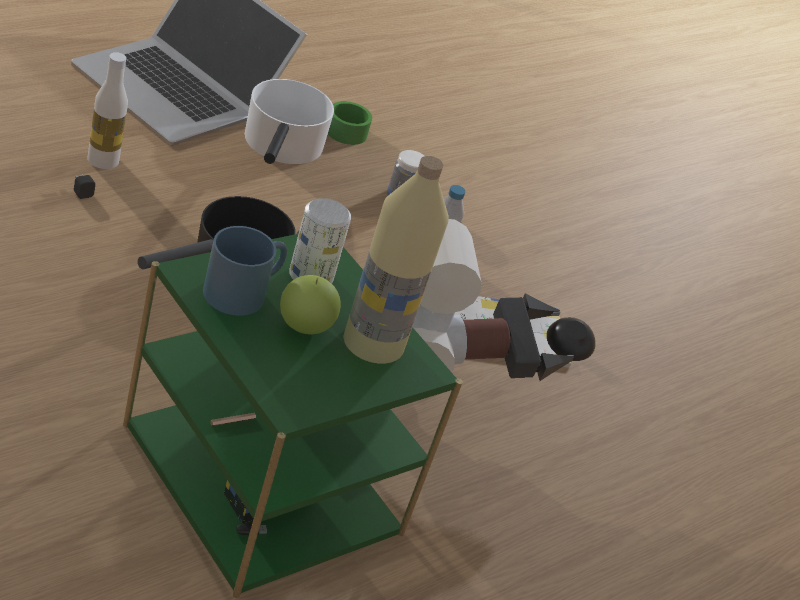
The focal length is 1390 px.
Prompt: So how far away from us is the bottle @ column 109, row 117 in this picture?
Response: 2.58 meters

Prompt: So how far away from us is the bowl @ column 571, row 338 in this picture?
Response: 2.33 meters

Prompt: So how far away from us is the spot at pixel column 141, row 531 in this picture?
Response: 2.01 meters

